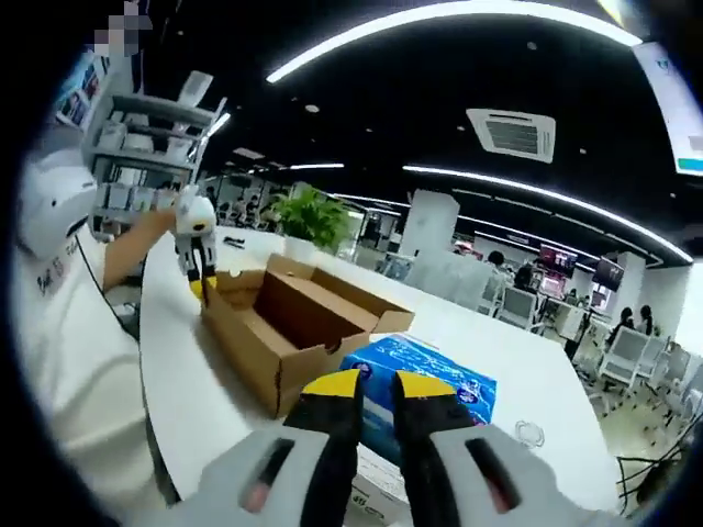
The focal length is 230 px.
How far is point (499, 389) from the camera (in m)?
0.371
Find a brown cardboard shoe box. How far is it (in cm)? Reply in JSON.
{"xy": [283, 323], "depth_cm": 42.6}
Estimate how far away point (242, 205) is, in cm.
517.5
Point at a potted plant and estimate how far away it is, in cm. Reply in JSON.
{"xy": [313, 220], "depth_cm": 91.0}
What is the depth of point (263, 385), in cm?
22.2
